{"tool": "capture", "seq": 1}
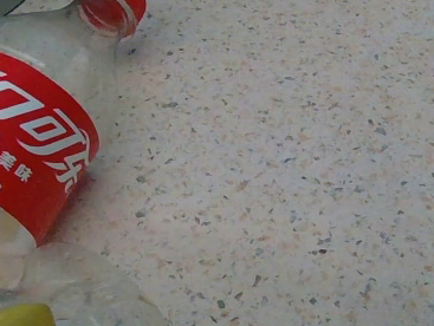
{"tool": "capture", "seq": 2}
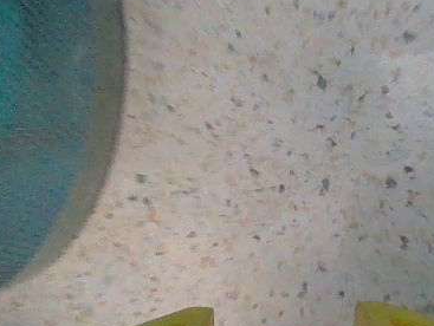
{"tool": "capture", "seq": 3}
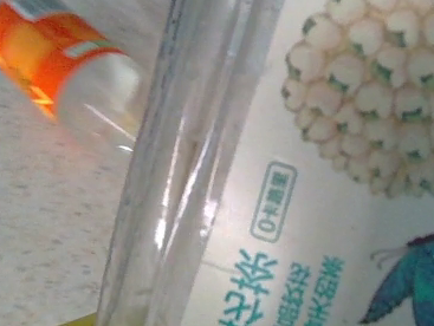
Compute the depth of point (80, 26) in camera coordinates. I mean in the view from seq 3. 280 millimetres
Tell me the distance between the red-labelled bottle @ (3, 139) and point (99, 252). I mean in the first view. 57 millimetres
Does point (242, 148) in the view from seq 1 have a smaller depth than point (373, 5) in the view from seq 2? no
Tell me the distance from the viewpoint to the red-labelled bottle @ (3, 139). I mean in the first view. 151 millimetres
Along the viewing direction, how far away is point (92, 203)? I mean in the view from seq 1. 199 millimetres
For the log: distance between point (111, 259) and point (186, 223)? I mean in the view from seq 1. 31 millimetres
